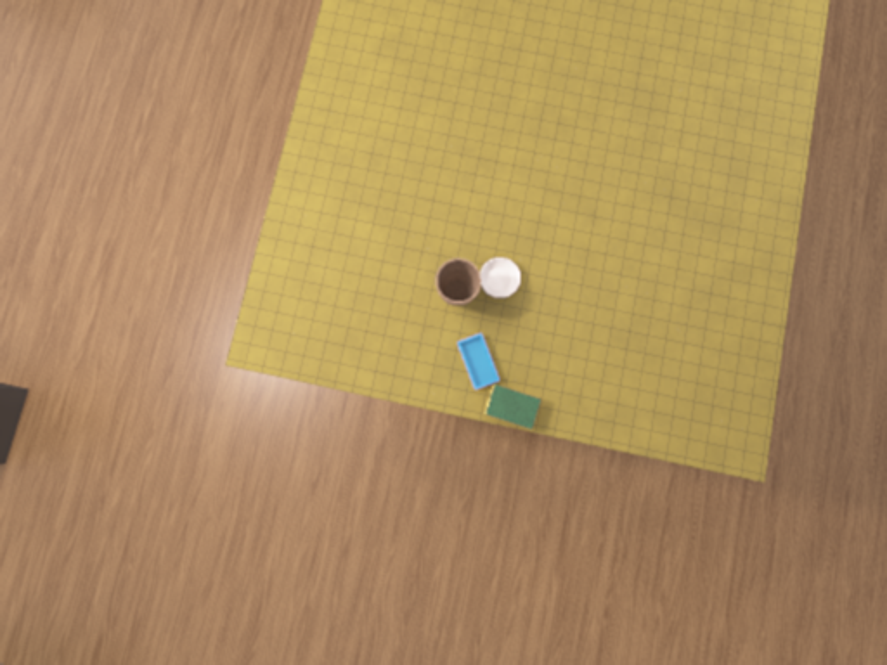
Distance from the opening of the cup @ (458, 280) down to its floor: 11.1 centimeters
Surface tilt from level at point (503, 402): 0 degrees
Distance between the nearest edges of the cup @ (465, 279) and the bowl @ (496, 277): 1.9 centimeters
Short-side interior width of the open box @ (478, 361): 4.6 centimeters
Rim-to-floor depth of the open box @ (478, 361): 1.4 centimeters
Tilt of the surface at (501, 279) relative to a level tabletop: 2 degrees
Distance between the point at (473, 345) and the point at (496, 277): 15.7 centimeters
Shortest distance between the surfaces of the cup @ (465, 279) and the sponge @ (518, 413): 17.7 centimeters
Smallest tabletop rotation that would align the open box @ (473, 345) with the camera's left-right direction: 69 degrees
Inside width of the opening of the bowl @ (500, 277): 8.3 centimeters
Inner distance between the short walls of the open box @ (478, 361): 9.8 centimeters
